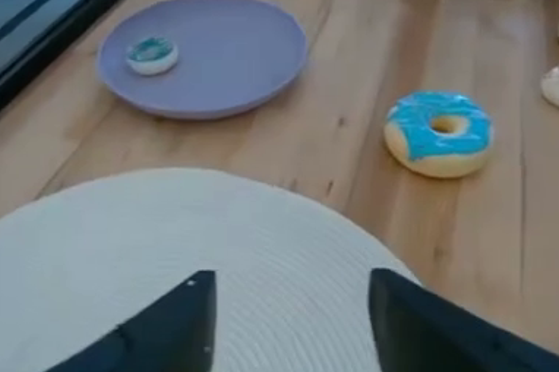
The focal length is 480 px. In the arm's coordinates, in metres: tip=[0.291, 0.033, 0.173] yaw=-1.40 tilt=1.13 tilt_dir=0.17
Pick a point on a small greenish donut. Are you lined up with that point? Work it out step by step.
Small greenish donut: at (151, 54)
Spot straight below the gripper: below the picture
Error right in the picture ≈ -0.108 m
Error up in the picture ≈ 0.359 m
Picture right, in the arm's axes = (cos(yaw), sin(yaw)) = (cos(-1.40), sin(-1.40)) = (0.170, -0.985)
Picture up, in the arm's axes = (-sin(yaw), cos(yaw)) = (0.985, 0.170)
Move = error right × picture right + error up × picture up = -0.108 × (0.170, -0.985) + 0.359 × (0.985, 0.170) = (0.335, 0.167) m
New position = tip + move = (0.291, 0.033) + (0.335, 0.167) = (0.626, 0.200) m
Distance to move = √(0.335² + 0.167²) = 0.374 m
Lined up (within 0.02 m)? 0.374 ≥ 0.02, so no
